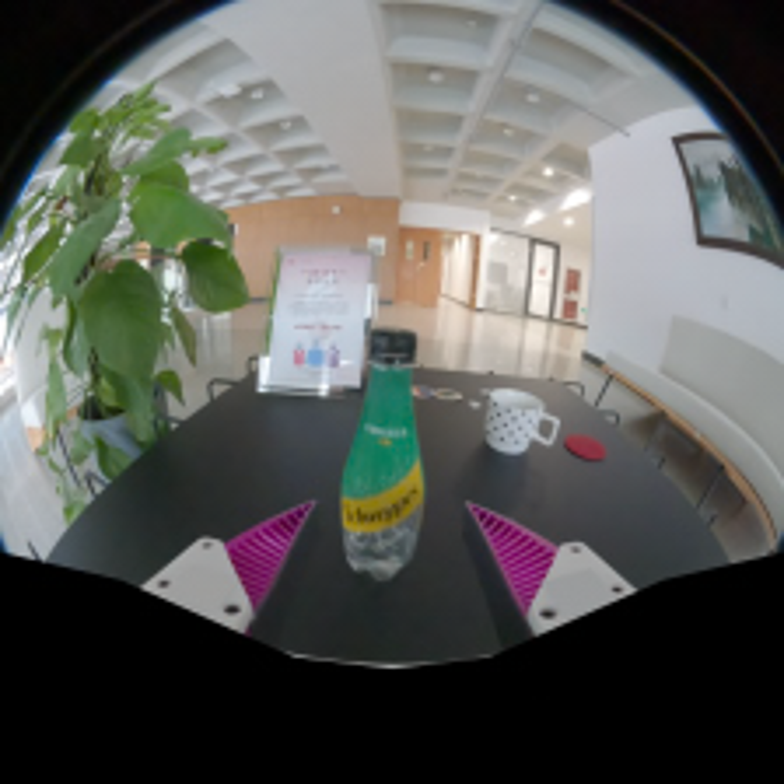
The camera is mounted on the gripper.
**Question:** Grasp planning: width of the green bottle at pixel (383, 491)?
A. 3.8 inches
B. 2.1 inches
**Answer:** B

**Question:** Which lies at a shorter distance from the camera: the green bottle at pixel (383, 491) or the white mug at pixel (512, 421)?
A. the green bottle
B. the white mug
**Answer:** A

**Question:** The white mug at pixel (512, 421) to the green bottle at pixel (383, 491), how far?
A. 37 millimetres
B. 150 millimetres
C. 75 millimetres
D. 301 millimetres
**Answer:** D

